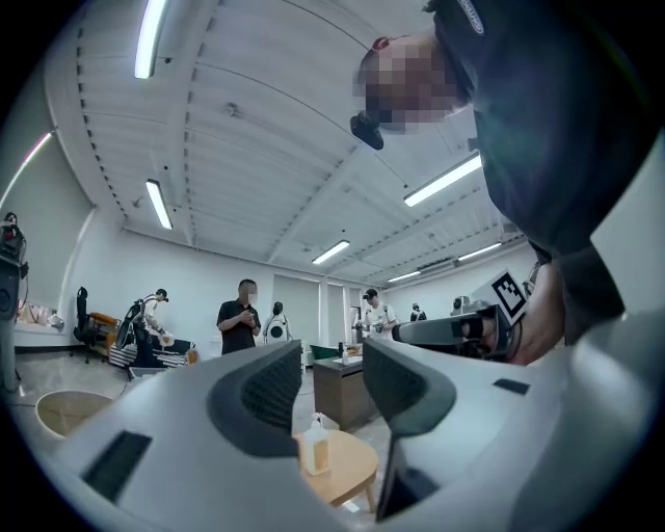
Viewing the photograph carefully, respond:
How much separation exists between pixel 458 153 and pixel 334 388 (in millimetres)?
3032

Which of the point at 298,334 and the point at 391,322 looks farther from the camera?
the point at 298,334

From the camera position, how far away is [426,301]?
5.117 meters

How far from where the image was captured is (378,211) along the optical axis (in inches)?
101.58

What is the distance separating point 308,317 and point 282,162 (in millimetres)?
3968

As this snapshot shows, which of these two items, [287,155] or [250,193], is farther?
[250,193]

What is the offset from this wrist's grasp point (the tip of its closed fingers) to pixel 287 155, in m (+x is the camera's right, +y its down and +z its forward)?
(-0.545, -1.350, 1.473)

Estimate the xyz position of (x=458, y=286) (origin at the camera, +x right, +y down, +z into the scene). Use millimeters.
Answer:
(4126, 680, 4338)

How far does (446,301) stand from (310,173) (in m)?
5.509

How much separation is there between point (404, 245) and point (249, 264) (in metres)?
4.010

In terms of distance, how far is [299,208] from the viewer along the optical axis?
8.036ft

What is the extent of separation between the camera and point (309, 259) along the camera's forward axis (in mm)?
4347

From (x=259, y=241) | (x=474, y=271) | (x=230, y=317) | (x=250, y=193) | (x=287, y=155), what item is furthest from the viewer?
(x=474, y=271)

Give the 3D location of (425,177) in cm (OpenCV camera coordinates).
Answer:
(129.8, -124.8, 185.2)

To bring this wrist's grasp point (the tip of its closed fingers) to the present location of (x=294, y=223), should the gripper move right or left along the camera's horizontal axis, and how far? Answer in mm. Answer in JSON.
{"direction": "left", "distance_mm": 686}

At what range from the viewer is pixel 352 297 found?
5.415 metres

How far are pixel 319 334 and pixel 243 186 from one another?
166.21 inches

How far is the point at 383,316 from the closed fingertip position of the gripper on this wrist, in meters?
2.297

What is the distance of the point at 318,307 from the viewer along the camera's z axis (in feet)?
15.766

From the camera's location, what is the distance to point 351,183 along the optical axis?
79.80 inches

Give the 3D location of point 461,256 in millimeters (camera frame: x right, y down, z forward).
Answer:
(3546, -263, 3619)

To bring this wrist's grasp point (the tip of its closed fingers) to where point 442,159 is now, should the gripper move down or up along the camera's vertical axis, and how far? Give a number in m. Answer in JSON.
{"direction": "up", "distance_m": 1.423}

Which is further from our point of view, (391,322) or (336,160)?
(391,322)

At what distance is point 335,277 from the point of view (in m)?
5.340

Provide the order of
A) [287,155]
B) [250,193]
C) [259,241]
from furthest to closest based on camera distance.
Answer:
1. [259,241]
2. [250,193]
3. [287,155]

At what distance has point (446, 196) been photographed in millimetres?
2176

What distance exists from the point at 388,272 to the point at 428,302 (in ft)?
6.130
